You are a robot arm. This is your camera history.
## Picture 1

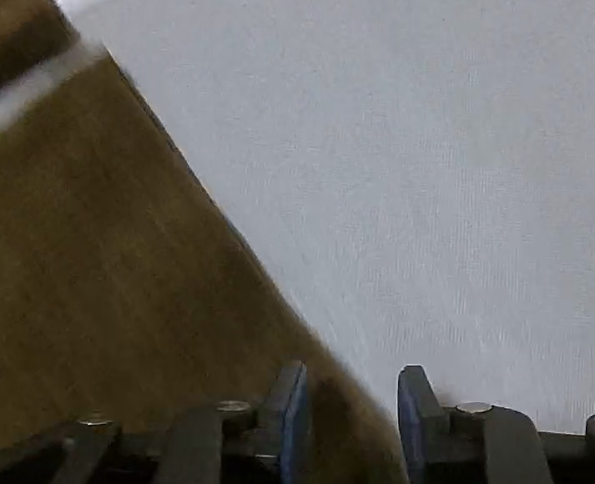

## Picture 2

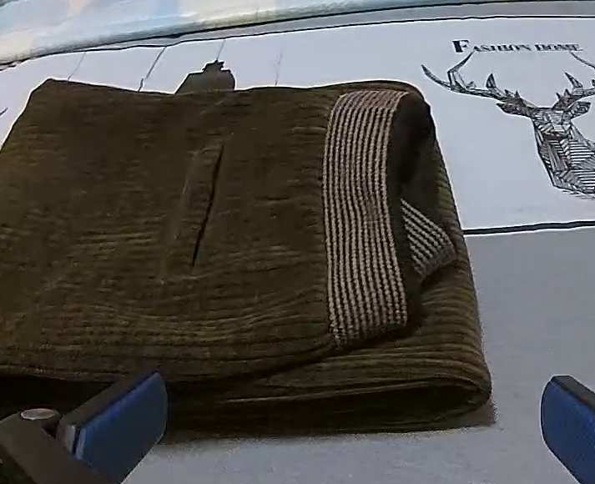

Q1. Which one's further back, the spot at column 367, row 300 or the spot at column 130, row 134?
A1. the spot at column 130, row 134

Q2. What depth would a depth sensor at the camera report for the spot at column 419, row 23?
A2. ~591 millimeters

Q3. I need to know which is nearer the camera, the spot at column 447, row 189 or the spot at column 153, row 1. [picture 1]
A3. the spot at column 447, row 189

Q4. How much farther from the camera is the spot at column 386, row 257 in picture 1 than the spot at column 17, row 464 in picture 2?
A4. 132 millimeters

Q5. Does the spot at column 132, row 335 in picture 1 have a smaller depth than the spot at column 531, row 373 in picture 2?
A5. yes

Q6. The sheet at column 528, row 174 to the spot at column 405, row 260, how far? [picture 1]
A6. ~60 millimeters

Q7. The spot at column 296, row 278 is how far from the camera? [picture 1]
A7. ~210 millimeters

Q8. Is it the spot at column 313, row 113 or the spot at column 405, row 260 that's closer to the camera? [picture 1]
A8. the spot at column 405, row 260

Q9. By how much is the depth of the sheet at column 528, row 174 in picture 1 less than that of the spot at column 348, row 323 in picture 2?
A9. 44 millimeters

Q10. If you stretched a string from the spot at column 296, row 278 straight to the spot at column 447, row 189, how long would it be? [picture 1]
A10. ~64 millimeters

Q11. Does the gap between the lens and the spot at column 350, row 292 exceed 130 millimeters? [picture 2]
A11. yes

